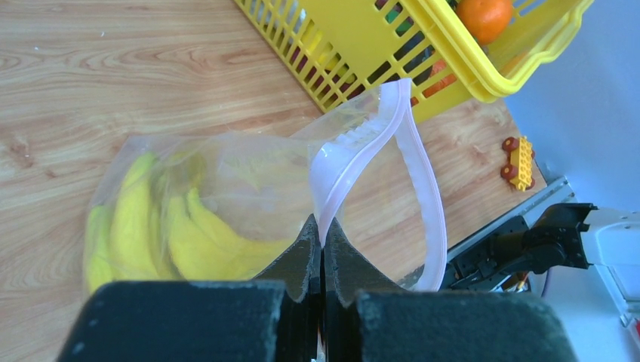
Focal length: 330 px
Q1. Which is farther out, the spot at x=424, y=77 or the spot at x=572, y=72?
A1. the spot at x=572, y=72

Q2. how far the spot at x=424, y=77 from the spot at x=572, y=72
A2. around 0.522 metres

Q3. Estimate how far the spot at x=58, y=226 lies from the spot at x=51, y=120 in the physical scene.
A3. around 0.109 metres

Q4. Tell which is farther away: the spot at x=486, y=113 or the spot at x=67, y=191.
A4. the spot at x=486, y=113

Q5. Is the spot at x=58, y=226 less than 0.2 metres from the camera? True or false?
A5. false

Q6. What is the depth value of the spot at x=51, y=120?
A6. around 0.322 metres

